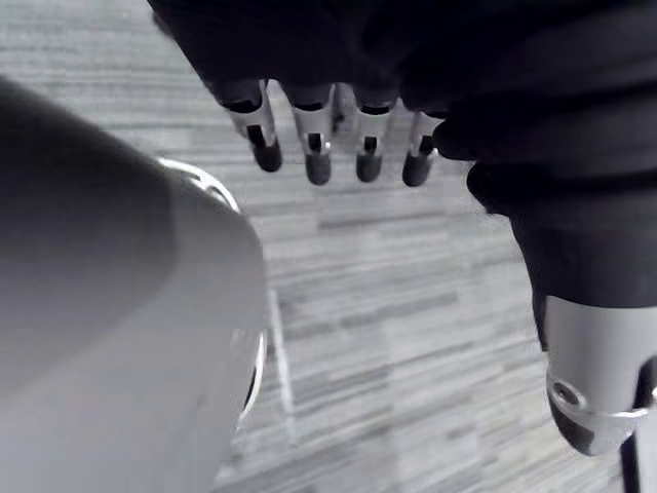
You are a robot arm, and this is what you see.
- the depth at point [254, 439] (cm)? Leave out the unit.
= 58.6
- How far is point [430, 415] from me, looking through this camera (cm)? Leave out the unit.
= 73.4
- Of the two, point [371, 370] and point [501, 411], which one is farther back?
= point [501, 411]
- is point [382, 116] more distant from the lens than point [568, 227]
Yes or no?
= yes
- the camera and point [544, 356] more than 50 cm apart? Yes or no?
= yes
